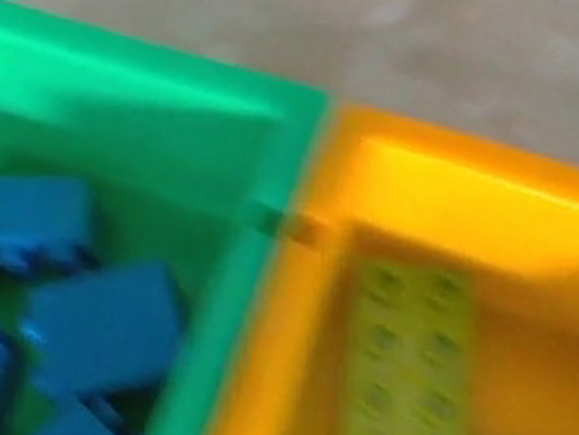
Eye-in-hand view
[request] Could you estimate how far the orange-yellow bin located at (555,183) is from the camera, in centimeters? Round it.
[reply] 20 centimetres
[request] How much more distant from the viewpoint is the point at (248,3) than the point at (10,224), in centimeters? Round it.
[reply] 7 centimetres
[request] Judging from the image, how far is the green bin located at (102,59) from the orange-yellow bin located at (555,183), in centimeters? Round it.
[reply] 11 centimetres
